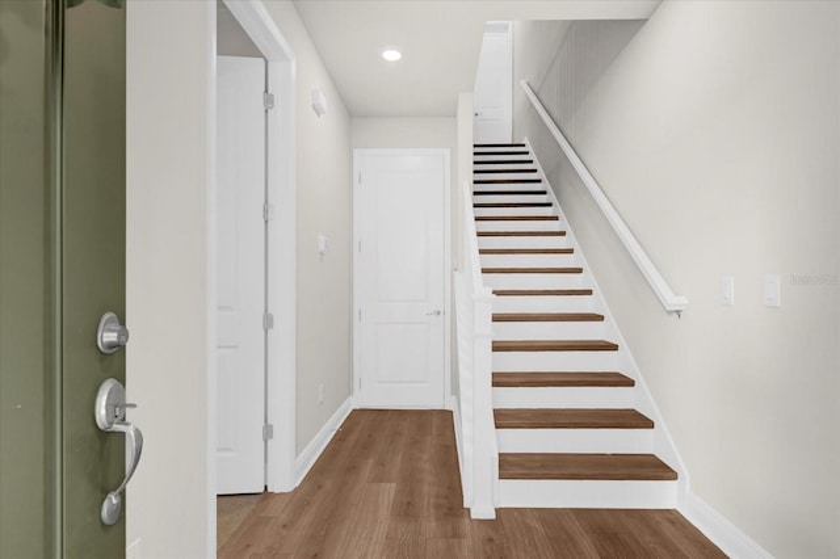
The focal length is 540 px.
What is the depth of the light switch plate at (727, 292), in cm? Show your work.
Endpoints: (727, 276), (727, 305)
Physical span ≈ 12.1 cm
Span in pixels = 305 - 276 = 29 px
Distance from the camera = focal length * physical span / span in pixels = 540 * 12.1 / 29 = 225.3 cm
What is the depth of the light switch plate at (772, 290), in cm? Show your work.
Endpoints: (772, 274), (772, 307)
Physical span ≈ 11.8 cm
Span in pixels = 307 - 274 = 33 px
Distance from the camera = focal length * physical span / span in pixels = 540 * 11.8 / 33 = 193.1 cm
